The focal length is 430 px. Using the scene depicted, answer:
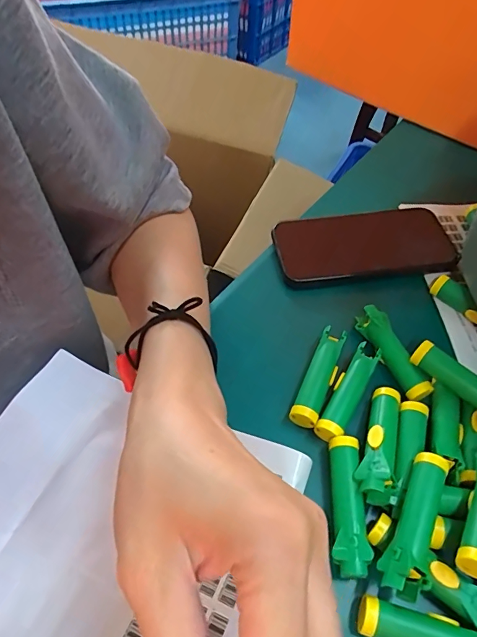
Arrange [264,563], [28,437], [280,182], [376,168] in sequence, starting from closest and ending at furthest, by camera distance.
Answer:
[264,563]
[28,437]
[376,168]
[280,182]

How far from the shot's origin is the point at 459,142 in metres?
0.518

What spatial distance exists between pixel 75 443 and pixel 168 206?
0.176m

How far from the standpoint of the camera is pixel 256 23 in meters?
2.256

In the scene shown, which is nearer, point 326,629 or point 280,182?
point 326,629

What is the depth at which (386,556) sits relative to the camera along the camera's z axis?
0.222 metres

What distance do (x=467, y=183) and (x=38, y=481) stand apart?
567mm

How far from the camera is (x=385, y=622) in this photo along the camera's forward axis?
0.702 feet

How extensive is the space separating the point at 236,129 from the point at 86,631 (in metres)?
1.045

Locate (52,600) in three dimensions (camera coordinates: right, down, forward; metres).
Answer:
(-0.103, 0.156, 0.230)

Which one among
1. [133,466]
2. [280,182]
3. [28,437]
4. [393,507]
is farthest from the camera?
[280,182]

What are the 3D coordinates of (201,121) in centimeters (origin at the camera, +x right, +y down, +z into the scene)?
(-9.0, -48.4, 111.2)

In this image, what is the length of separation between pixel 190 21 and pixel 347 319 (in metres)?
1.857

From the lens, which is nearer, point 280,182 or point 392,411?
point 392,411

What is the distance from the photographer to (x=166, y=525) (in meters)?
0.135

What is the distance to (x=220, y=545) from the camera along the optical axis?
129 millimetres

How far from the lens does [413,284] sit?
0.390m

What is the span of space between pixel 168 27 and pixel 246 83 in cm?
99.1

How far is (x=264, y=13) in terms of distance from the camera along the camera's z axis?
226.1 cm

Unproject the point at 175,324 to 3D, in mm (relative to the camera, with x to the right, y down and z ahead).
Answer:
(-32, 4, 224)

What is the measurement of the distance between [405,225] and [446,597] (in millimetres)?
314

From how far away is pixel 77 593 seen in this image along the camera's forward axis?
0.232 metres

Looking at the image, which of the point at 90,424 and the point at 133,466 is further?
the point at 90,424
